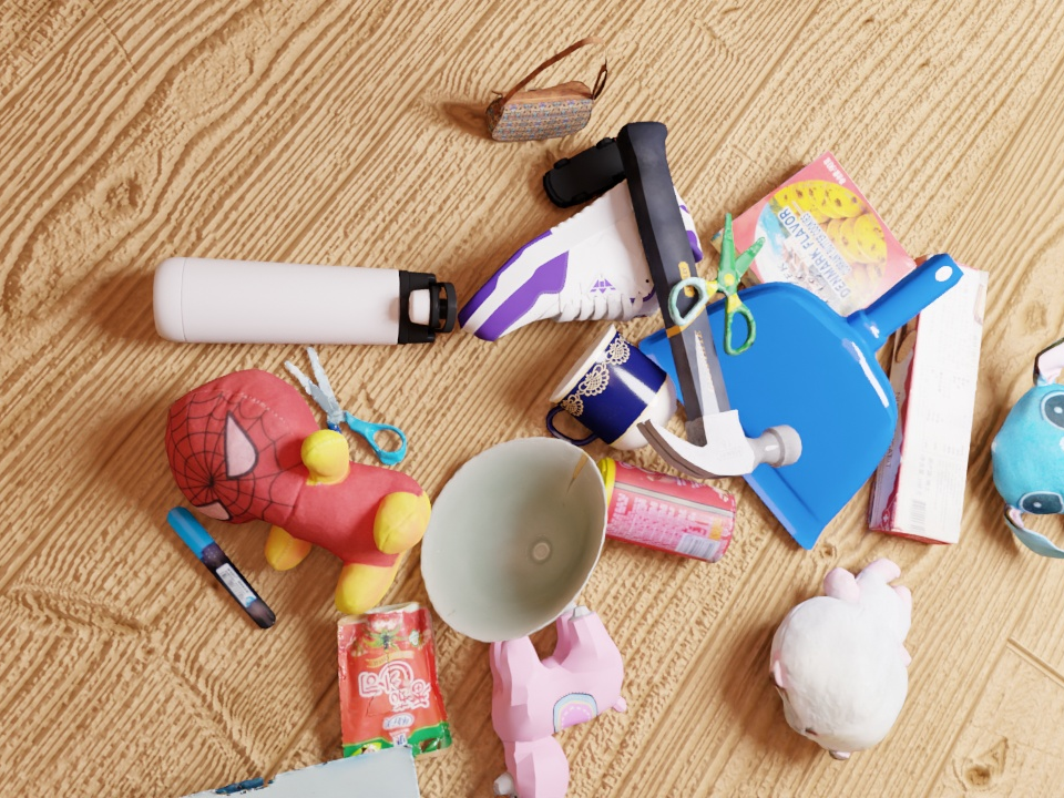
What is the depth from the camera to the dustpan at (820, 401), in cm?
90.7
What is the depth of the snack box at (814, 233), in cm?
97.3
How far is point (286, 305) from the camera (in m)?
0.792
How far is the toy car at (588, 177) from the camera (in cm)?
93.7
